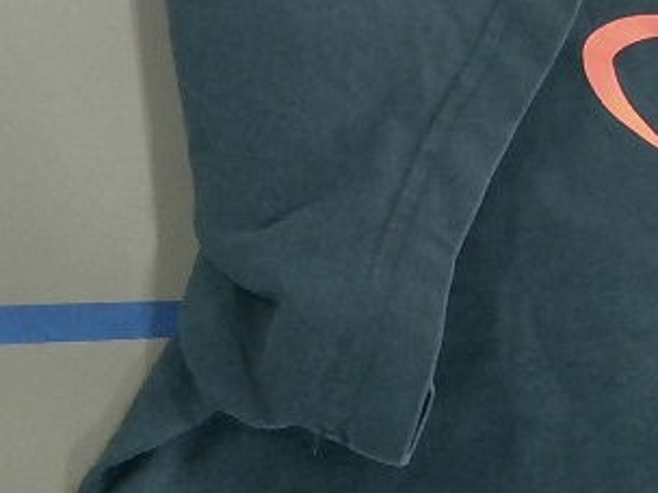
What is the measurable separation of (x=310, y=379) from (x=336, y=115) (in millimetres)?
76

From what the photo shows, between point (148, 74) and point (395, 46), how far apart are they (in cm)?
7.1

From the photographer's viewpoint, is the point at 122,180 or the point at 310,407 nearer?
the point at 310,407

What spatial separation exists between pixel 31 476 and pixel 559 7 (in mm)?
200

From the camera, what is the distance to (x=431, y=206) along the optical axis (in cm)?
28.4

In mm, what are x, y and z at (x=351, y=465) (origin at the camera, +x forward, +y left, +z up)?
(284, -7, -61)

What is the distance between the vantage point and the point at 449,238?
282 millimetres

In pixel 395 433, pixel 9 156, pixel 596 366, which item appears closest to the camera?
pixel 395 433

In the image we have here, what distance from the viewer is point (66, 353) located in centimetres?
27.7

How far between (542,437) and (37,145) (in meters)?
0.166

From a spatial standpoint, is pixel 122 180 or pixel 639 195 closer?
pixel 122 180

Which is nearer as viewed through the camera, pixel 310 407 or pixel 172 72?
pixel 310 407

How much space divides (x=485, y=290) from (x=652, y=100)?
9.0cm

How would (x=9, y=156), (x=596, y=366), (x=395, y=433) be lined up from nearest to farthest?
(x=395, y=433), (x=9, y=156), (x=596, y=366)

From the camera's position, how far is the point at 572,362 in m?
0.303

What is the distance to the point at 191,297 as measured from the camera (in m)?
0.276

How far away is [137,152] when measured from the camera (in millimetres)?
291

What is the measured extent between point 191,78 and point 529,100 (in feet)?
0.324

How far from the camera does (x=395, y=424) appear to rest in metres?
0.260

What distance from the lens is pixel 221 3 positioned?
0.957 feet

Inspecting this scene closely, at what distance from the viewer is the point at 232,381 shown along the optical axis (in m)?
0.268

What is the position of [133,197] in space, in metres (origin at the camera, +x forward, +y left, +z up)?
(0.289, 0.054, 0.014)

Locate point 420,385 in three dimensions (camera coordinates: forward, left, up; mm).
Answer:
(262, -24, -36)
